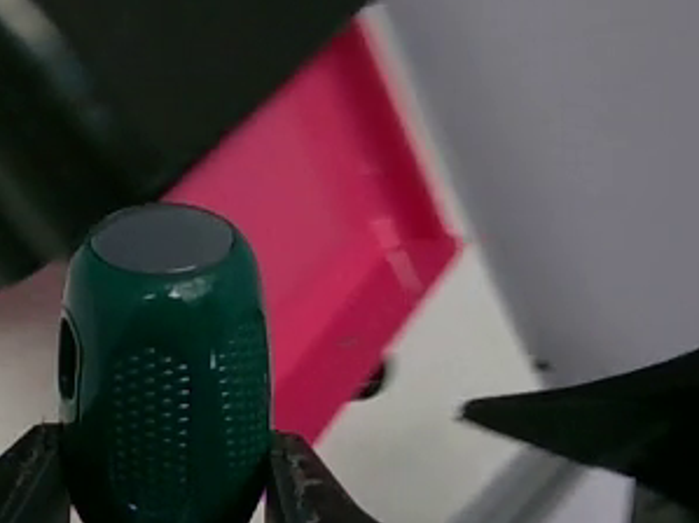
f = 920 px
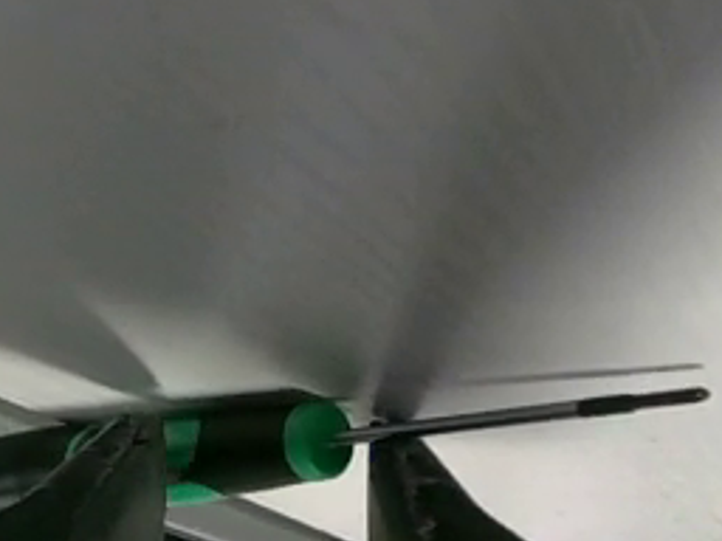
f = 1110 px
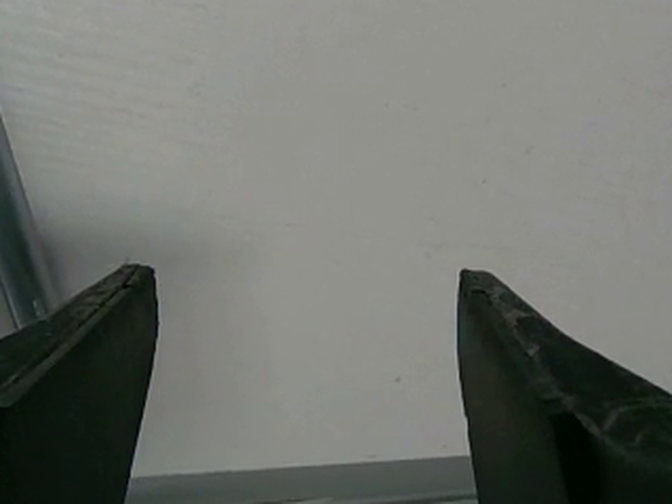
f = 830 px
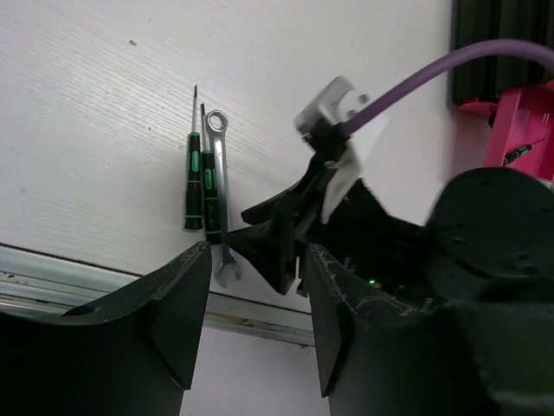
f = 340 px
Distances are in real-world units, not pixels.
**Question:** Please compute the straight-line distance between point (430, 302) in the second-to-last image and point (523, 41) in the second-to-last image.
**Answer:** As the crow flies, point (430, 302) in the second-to-last image to point (523, 41) in the second-to-last image is 10.3 centimeters.

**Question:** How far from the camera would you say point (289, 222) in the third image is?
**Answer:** Looking through the camera, point (289, 222) in the third image is about 27.5 centimeters away.

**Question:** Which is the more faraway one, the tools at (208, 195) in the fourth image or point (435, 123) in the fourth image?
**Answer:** As for the tools at (208, 195) in the fourth image and point (435, 123) in the fourth image, the farther away is point (435, 123) in the fourth image.

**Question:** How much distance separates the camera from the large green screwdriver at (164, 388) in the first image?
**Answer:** The estimated depth of the large green screwdriver at (164, 388) in the first image from the camera is 12.1 centimeters.

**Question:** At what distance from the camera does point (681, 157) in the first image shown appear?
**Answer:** The distance from the camera to point (681, 157) in the first image shown is 65.5 centimeters.

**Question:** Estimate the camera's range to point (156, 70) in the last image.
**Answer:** The depth at point (156, 70) in the last image is 33.0 centimeters.

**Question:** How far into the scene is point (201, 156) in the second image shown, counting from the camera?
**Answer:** The camera sees point (201, 156) in the second image shown at a depth of 8.2 centimeters.

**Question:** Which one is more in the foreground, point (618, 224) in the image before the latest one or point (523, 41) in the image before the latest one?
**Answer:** Of point (618, 224) in the image before the latest one and point (523, 41) in the image before the latest one, the shallower in depth is point (523, 41) in the image before the latest one.

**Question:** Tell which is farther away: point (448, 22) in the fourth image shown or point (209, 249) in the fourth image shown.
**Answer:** Of point (448, 22) in the fourth image shown and point (209, 249) in the fourth image shown, the one farther from the camera is point (448, 22) in the fourth image shown.

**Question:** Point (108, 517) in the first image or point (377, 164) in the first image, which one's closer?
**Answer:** In the depth comparison of point (377, 164) in the first image and point (108, 517) in the first image, the closer one is point (108, 517) in the first image.

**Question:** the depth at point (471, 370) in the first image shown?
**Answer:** From where the picture was taken, point (471, 370) in the first image shown is about 67.0 centimeters away.

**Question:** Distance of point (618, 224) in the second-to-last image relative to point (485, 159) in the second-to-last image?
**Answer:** The Euclidean distance from point (485, 159) in the second-to-last image to point (618, 224) in the second-to-last image measures 8.6 centimeters.

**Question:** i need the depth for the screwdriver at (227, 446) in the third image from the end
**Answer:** The distance from the camera to the screwdriver at (227, 446) in the third image from the end comes out to 14.3 centimeters.

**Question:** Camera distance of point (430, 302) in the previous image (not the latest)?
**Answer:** Point (430, 302) in the previous image (not the latest) appears at a camera distance of 31.9 centimeters.

